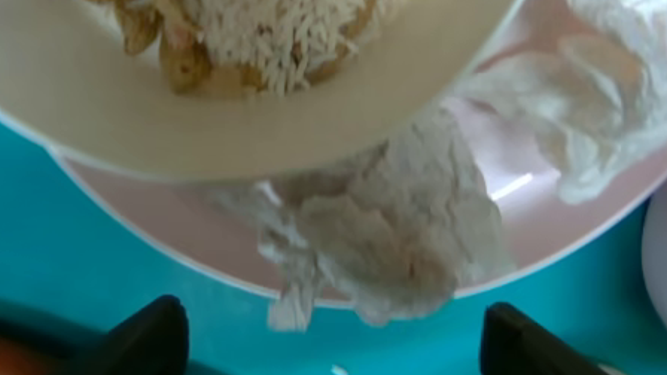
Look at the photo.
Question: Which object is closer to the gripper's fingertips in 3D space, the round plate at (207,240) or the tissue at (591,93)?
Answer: The round plate

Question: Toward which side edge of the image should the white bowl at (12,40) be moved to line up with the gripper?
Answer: Right

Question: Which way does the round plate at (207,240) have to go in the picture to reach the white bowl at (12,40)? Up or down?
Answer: Up

